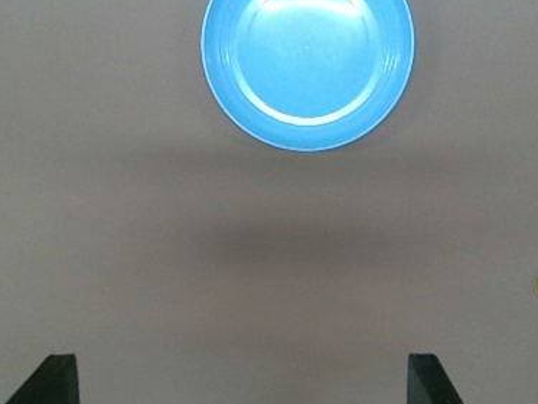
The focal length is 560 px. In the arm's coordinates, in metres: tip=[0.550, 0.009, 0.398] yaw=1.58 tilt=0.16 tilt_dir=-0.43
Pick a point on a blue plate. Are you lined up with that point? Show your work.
Blue plate: at (309, 25)
Where the gripper would land: (297, 123)
Error right in the picture ~ 0.012 m
Error up in the picture ~ 0.094 m
Picture right, in the arm's axes = (cos(yaw), sin(yaw)) = (cos(1.58), sin(1.58)) = (-0.009, 1.000)
Picture up, in the arm's axes = (-sin(yaw), cos(yaw)) = (-1.000, -0.009)
Move = error right * picture right + error up * picture up = 0.012 * (-0.009, 1.000) + 0.094 * (-1.000, -0.009) = (-0.094, 0.011) m
Goal = tip + move = (0.550, 0.009) + (-0.094, 0.011) = (0.456, 0.020) m
Length of the move = sqrt((-0.094)**2 + 0.011**2) = 0.095 m
Lined up (within 0.02 m)? 0.095 >= 0.02, so no
